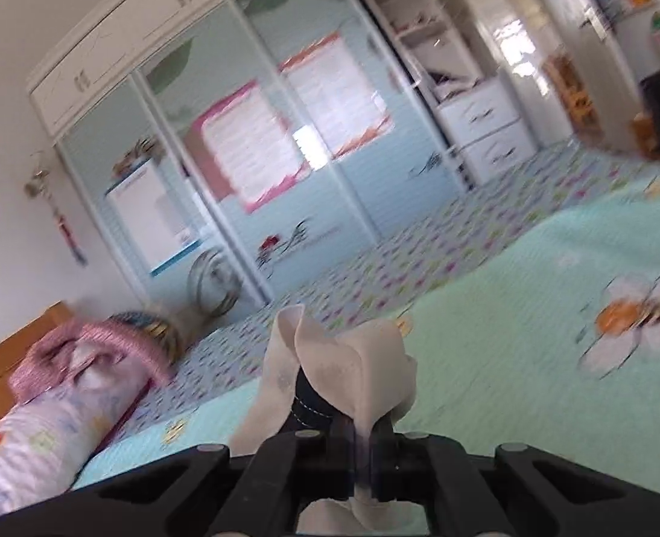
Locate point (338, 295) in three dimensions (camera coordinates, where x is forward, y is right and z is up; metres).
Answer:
(1.271, 0.025, -0.076)

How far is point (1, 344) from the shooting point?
1.482 metres

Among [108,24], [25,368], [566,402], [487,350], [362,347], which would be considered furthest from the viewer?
[108,24]

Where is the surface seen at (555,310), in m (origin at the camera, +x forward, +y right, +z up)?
(0.554, 0.306, -0.054)

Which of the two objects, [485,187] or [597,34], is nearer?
[485,187]

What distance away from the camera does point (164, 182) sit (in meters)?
2.535

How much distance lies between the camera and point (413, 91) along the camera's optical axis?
2.279 m

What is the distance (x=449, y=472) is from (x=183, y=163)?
265.2 cm

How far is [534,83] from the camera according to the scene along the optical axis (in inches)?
116.95

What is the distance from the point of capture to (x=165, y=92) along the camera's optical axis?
2.392 meters

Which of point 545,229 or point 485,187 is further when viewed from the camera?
point 485,187

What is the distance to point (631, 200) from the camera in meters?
0.695

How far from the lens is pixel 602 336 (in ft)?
1.452

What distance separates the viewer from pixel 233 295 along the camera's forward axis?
2.688 metres

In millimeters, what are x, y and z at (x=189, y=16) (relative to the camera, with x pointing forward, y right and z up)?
(2241, -843, 1478)

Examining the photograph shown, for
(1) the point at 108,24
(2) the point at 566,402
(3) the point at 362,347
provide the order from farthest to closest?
(1) the point at 108,24, (2) the point at 566,402, (3) the point at 362,347

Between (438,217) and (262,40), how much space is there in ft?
5.140

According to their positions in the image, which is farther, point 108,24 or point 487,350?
point 108,24

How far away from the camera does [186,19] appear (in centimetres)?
224.6

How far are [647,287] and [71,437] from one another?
55.09 inches

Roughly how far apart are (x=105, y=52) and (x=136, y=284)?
1.514 m

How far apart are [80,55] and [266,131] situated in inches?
56.15

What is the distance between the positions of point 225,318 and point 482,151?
179.6 centimetres
